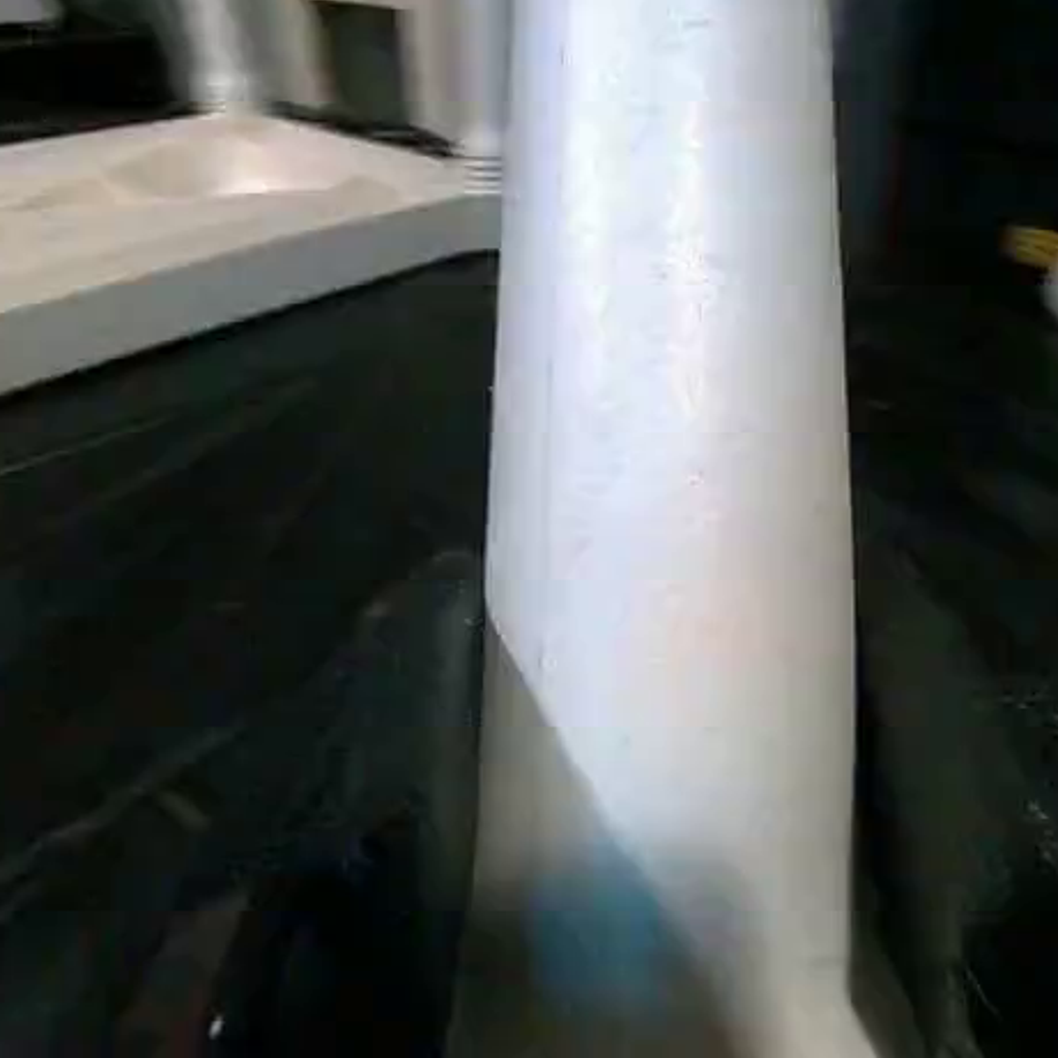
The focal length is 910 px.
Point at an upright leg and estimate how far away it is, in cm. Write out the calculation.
Position in the image: (672, 461)
Endpoints: (491, 506), (849, 506)
Apparent size = 849 - 491 = 358 px
True size ≈ 3.7 cm
Depth = focal length · true size / apparent size = 910 · 3.7 / 358 = 9.4 cm
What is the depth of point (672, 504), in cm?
8.5
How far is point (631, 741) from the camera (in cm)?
8.1
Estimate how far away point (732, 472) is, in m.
0.086
